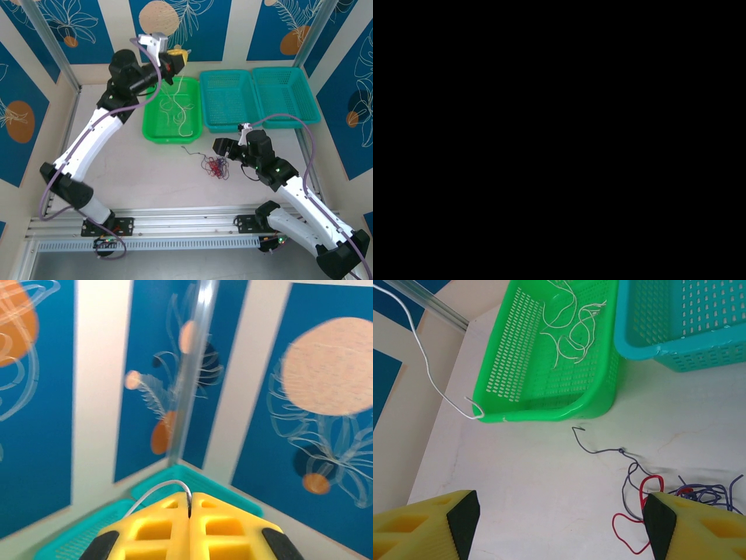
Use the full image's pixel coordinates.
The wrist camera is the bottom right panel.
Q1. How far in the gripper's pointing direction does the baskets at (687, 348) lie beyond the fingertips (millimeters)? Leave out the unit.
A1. 131

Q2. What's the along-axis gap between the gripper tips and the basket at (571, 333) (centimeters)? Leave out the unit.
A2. 40.4

